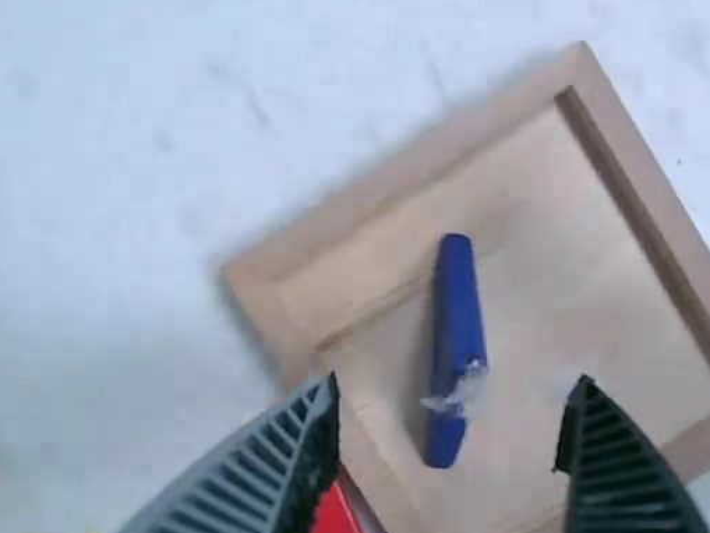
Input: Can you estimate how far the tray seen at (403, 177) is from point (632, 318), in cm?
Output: 7.6
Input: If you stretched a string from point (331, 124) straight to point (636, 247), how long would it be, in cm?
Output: 9.3
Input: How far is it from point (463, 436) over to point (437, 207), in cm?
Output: 6.4
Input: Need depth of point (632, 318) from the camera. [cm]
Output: 17.7
